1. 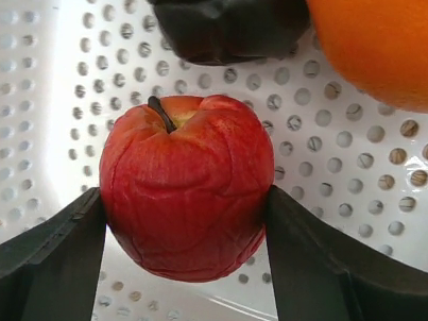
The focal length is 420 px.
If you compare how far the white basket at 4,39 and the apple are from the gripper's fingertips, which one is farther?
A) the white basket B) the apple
A) the white basket
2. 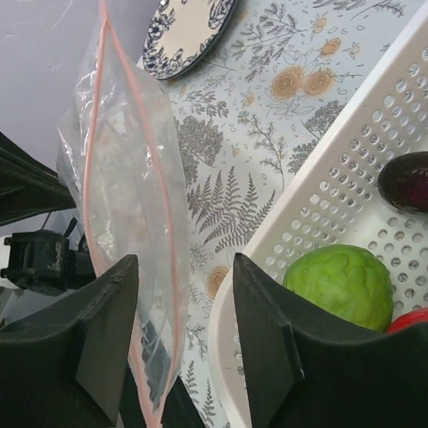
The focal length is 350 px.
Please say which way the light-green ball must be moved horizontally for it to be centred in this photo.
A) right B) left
B) left
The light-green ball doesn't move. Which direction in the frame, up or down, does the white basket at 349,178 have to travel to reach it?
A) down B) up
A) down
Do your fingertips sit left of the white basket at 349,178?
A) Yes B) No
A) Yes
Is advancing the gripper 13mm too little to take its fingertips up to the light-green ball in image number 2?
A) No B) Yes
B) Yes
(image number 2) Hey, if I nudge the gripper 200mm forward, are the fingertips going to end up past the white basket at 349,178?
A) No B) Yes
B) Yes
